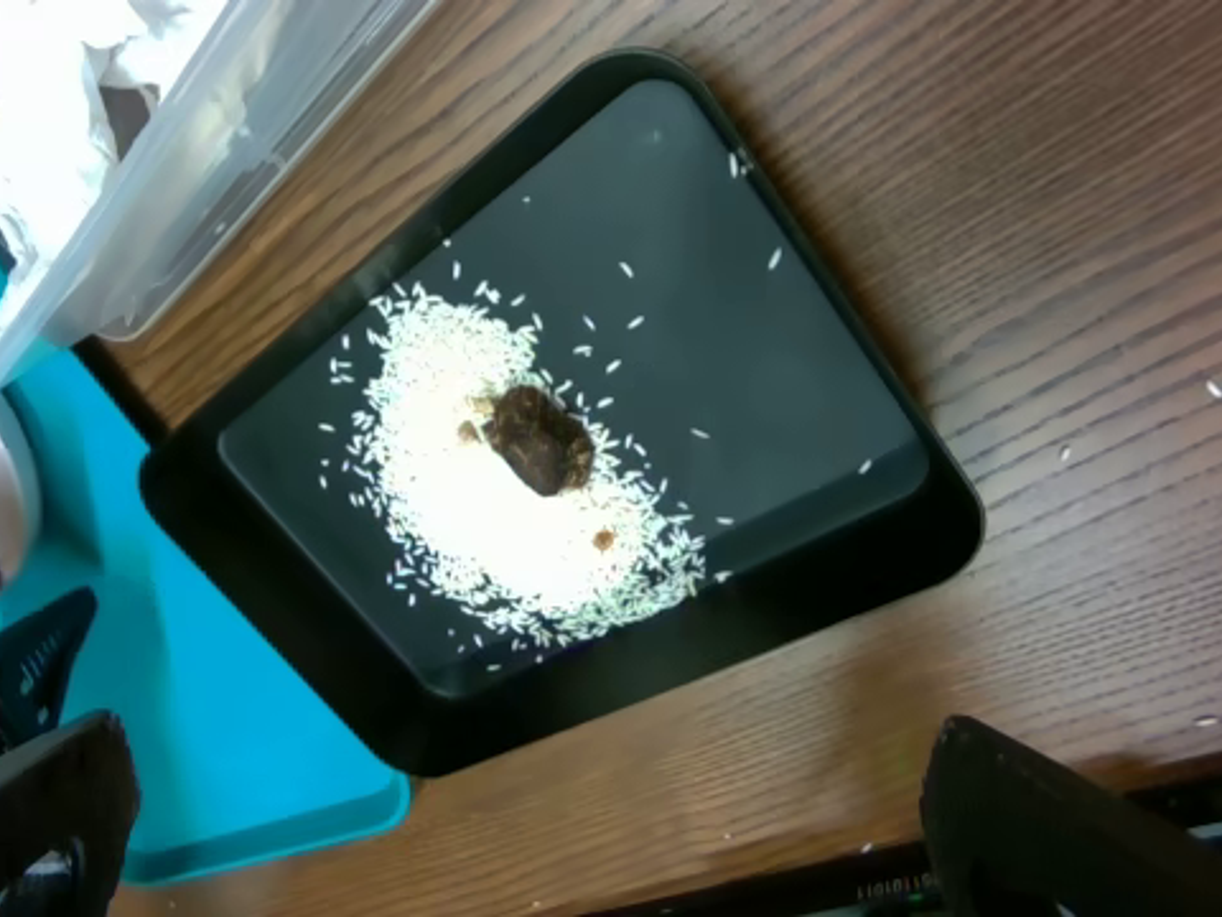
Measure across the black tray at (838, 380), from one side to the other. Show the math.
Real size ≈ 19.7 cm
Edges: (390, 241), (683, 682)
Size in the image = √((683 − 390)² + (682 − 241)²) = 529 px
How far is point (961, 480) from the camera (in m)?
0.247
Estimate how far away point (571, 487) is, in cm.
31.9
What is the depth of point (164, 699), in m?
0.461
